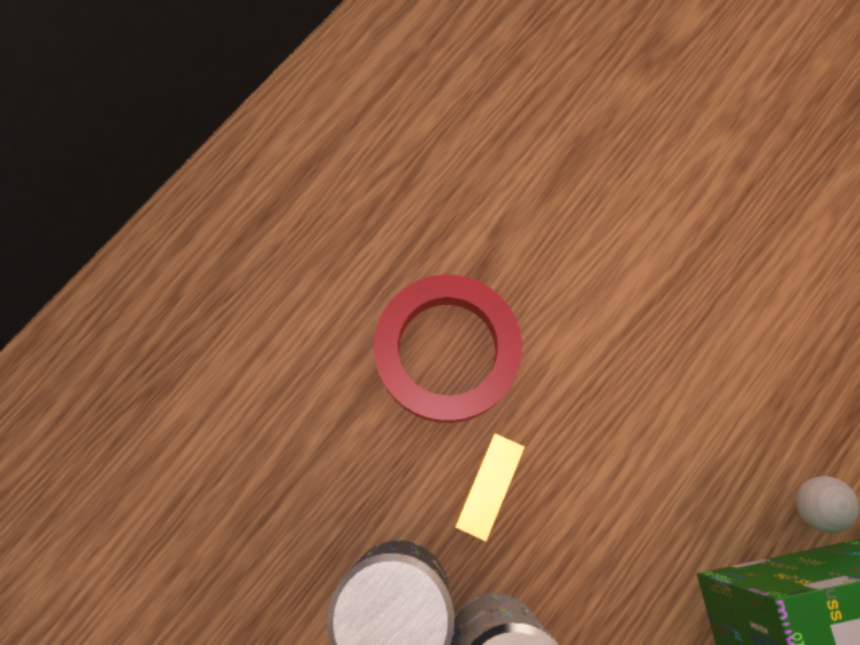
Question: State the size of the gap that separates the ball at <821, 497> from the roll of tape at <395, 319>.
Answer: 222 mm

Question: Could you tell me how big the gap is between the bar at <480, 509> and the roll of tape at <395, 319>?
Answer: 18 mm

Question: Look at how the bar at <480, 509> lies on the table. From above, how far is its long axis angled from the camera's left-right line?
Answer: 66 degrees

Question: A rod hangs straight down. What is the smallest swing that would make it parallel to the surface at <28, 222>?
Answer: 0 degrees

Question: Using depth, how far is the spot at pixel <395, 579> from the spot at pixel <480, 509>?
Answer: 110 mm

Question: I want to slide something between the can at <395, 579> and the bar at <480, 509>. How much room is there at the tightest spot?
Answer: 26 mm

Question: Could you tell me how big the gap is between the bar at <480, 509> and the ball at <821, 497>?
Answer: 202 mm

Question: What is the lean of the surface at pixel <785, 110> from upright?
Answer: 90 degrees

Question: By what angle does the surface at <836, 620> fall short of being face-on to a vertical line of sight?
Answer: 0 degrees

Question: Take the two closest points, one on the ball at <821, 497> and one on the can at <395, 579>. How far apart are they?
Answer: 260 mm

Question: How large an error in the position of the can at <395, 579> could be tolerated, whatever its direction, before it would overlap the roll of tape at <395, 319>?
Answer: 90 mm

